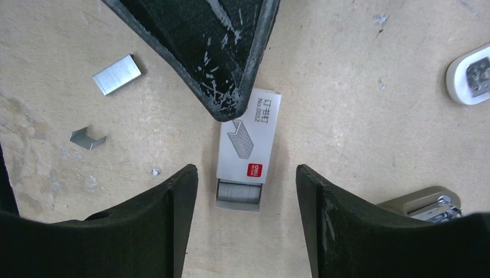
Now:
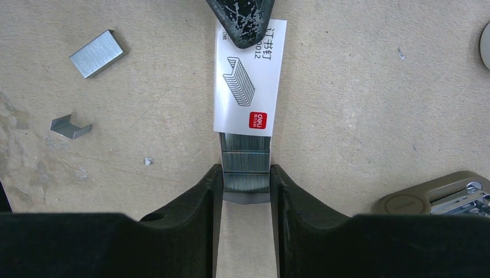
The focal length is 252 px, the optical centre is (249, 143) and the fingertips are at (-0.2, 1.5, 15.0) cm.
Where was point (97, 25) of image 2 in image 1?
[119, 49]
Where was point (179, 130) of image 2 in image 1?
[186, 143]
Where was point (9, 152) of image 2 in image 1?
[24, 160]
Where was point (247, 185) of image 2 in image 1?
[240, 194]
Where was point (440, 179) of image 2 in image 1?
[415, 193]
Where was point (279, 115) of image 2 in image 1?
[276, 137]
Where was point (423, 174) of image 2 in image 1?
[401, 188]
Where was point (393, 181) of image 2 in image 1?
[376, 194]
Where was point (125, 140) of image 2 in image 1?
[135, 152]
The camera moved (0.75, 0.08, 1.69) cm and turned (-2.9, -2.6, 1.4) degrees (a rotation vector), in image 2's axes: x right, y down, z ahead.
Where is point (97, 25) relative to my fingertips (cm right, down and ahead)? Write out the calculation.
Match in image 1: (119, 49)
Lens distortion: small
Corrected for the turn = (119, 49) rotated by (2.9, 2.6, -1.4) degrees = (128, 40)
Disparity in x = 128 - 97 = 31 px
Pixels from centre = 128 - 249 = -121 px
Depth = (focal length × move right - pixels from centre × move ahead) / disparity = (252 × 0.75 - (-121) × 1.69) / 31 = (189 - (-204.49)) / 31 = 393.49 / 31 = 12.7 cm
Right of the camera = (x - centre x) × depth / focal length = (97 - 249) × 12.7 / 252 = -7.7 cm
Down from the camera = (y - centre y) × depth / focal length = (25 - 143) × 12.7 / 252 = -5.9 cm
Offset = (right, down, depth) - fingertips = (-7.7, -5.9, 12.7) - (-0.2, 1.5, 15.0) = (-7.5, -7.4, -2.3) cm
Between the fingers? no
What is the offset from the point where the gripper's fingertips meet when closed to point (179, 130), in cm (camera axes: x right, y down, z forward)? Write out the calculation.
Match in image 1: (186, 143)
Lens distortion: small
Corrected for the turn = (186, 143) rotated by (2.9, 2.6, -1.4) degrees = (198, 132)
Disparity in x = 198 - 179 = 19 px
Pixels from centre = 198 - 249 = -51 px
Depth = (focal length × move right - pixels from centre × move ahead) / disparity = (252 × 0.75 - (-51) × 1.69) / 19 = (189 - (-86.19)) / 19 = 275.19 / 19 = 14.5 cm
Right of the camera = (x - centre x) × depth / focal length = (179 - 249) × 14.5 / 252 = -4.0 cm
Down from the camera = (y - centre y) × depth / focal length = (130 - 143) × 14.5 / 252 = -0.7 cm
Offset = (right, down, depth) - fingertips = (-4.0, -0.7, 14.5) - (-0.2, 1.5, 15.0) = (-3.8, -2.2, -0.5) cm
Between the fingers? maybe
